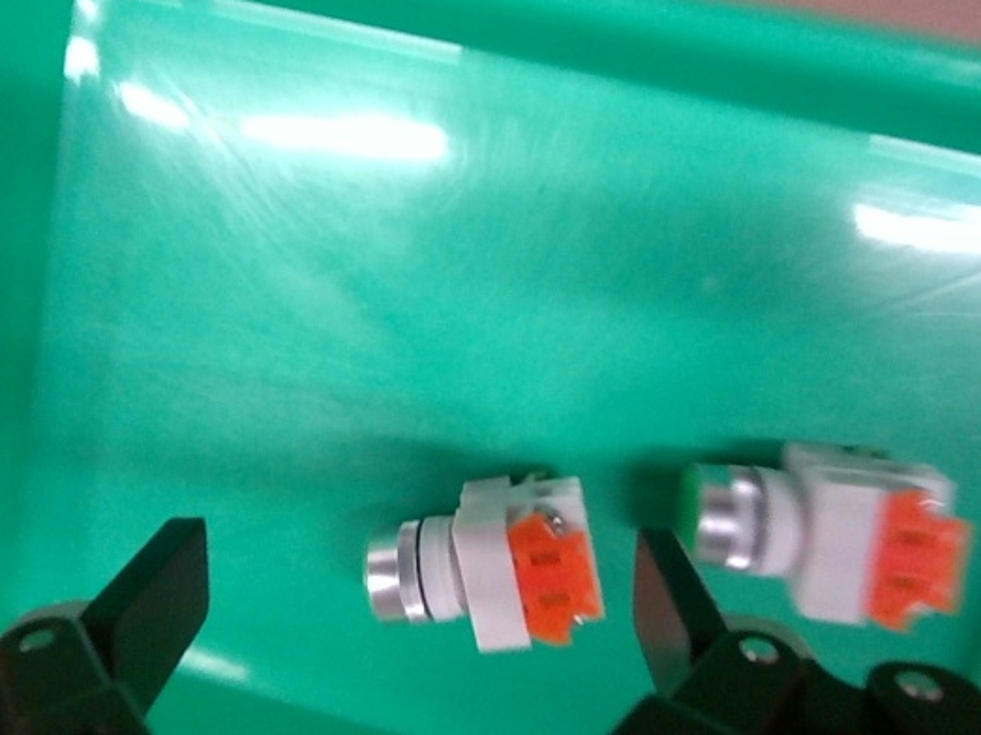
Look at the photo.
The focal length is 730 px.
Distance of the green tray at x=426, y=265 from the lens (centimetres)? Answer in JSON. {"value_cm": 20.9}
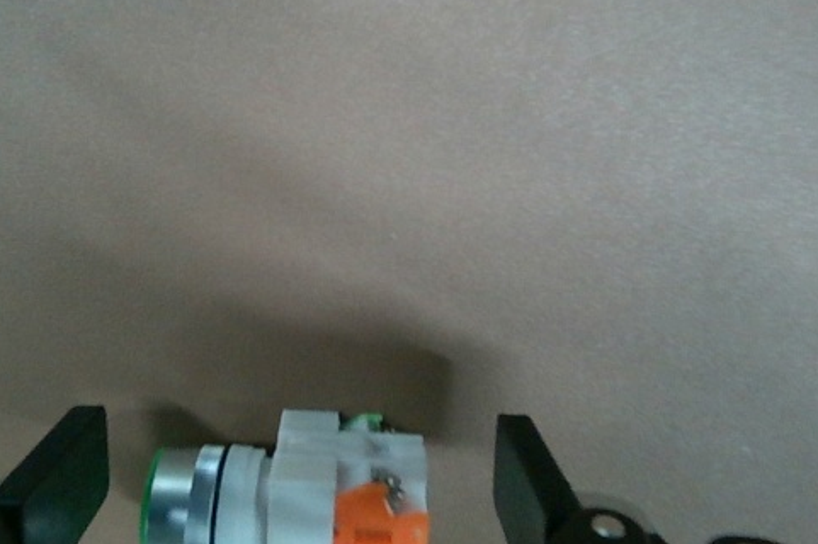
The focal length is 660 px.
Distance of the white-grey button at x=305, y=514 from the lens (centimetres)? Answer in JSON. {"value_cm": 13.2}
